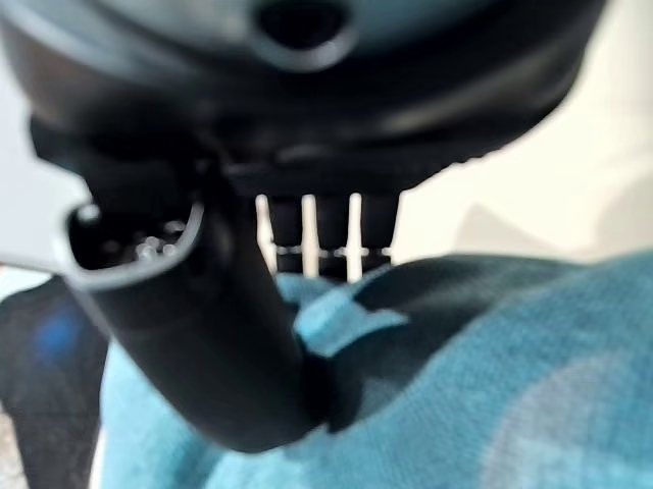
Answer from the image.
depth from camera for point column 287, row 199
approx. 12.5 centimetres

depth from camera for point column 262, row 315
approx. 7.4 centimetres

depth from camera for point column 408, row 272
approx. 10.9 centimetres

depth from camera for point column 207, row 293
approx. 6.2 centimetres

